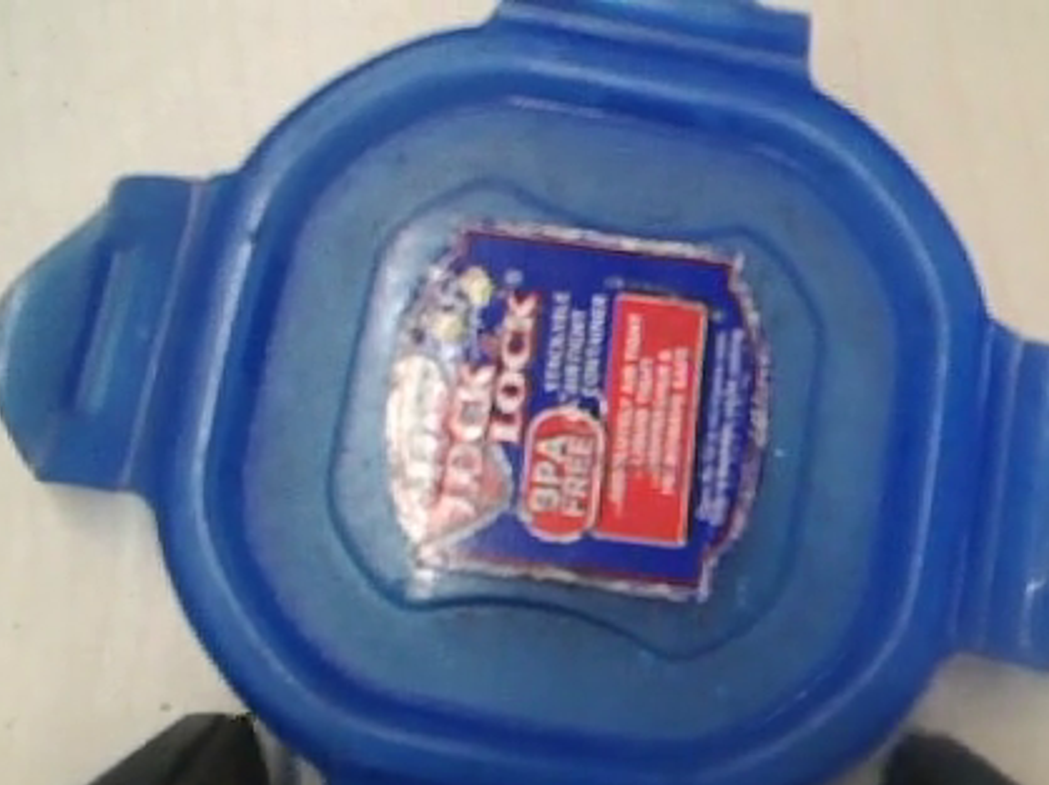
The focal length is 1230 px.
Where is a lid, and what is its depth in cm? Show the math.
Position in the image: (591, 445)
Endpoints: (261, 713), (909, 173)
Span in the image = sqrt((909 - 261)^2 + (713 - 173)^2) = 844 px
Real span ≈ 8.1 cm
Distance from the camera = focal length * real span / span in the image = 1230 * 8.1 / 844 = 11.8 cm
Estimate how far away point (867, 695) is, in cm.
11.4
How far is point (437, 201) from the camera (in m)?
0.120
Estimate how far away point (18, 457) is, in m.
0.130
